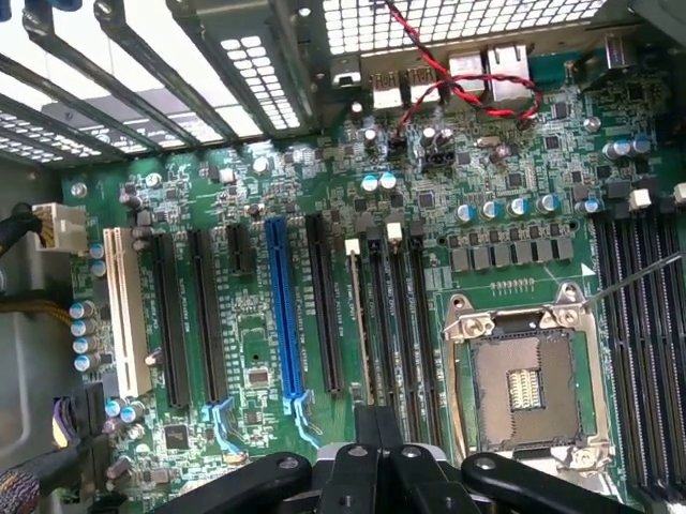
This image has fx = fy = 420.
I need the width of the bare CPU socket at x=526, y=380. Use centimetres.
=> Approx. 4.8 cm.
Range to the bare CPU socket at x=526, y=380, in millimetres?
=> Approx. 213 mm.
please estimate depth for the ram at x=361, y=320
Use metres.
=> Approx. 0.214 m.
